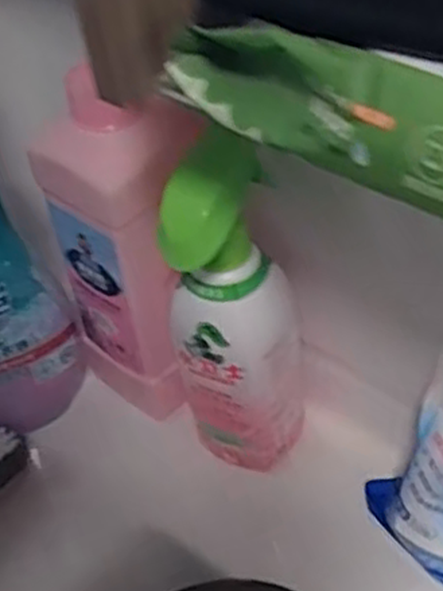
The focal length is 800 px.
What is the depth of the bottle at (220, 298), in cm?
45.6
